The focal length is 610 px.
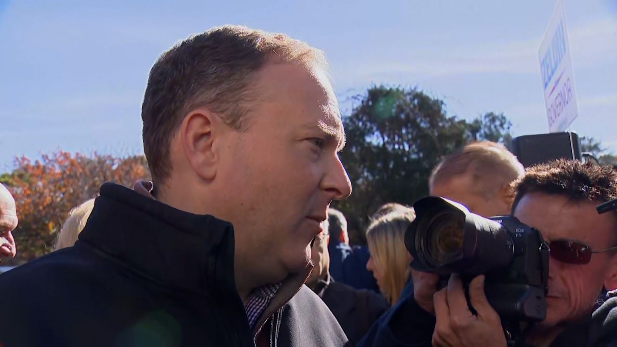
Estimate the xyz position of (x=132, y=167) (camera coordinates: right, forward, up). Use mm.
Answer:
(-4788, 16719, 164)

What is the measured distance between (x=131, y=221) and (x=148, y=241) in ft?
0.21

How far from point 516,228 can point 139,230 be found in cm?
129

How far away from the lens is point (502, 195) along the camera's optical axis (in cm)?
301

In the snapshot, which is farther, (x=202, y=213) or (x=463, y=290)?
(x=463, y=290)

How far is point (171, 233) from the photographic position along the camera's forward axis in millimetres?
1412

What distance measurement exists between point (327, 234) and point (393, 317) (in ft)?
6.69

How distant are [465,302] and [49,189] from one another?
48.0 ft

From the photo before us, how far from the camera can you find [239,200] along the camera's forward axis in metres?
1.58

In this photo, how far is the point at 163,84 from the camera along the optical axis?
5.49 ft

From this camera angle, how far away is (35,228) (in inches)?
540

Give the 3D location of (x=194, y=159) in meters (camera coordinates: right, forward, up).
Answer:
(-0.30, 1.60, 0.04)

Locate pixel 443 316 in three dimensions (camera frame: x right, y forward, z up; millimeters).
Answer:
(471, 2137, -498)

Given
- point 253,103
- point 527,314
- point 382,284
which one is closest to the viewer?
point 253,103

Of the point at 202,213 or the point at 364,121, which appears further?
the point at 364,121

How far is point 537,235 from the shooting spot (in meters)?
2.08

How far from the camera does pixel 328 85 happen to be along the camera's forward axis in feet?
5.82

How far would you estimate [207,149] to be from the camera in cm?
160

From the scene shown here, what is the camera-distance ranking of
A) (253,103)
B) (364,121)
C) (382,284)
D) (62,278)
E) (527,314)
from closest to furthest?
1. (62,278)
2. (253,103)
3. (527,314)
4. (382,284)
5. (364,121)

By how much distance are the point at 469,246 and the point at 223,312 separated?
33.4 inches

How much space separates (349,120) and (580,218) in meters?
16.9

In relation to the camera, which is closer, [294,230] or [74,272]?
[74,272]

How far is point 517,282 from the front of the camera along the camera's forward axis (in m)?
2.04
